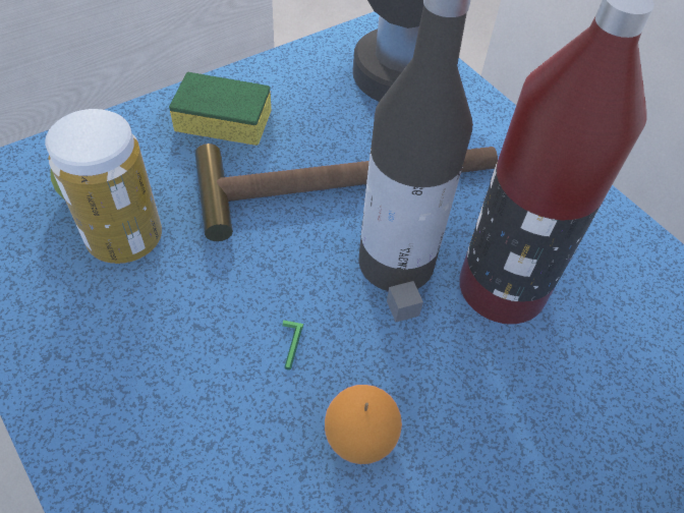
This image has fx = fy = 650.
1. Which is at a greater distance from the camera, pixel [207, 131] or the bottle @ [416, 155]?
Pixel [207, 131].
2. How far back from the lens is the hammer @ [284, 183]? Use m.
0.673 m.
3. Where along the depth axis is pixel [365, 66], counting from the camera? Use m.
0.770 m.
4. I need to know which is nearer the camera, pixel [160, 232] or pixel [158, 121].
Pixel [160, 232].
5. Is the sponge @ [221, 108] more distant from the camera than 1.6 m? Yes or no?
No.
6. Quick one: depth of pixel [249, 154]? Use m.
0.725 m.
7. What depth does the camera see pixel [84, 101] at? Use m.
1.156 m.
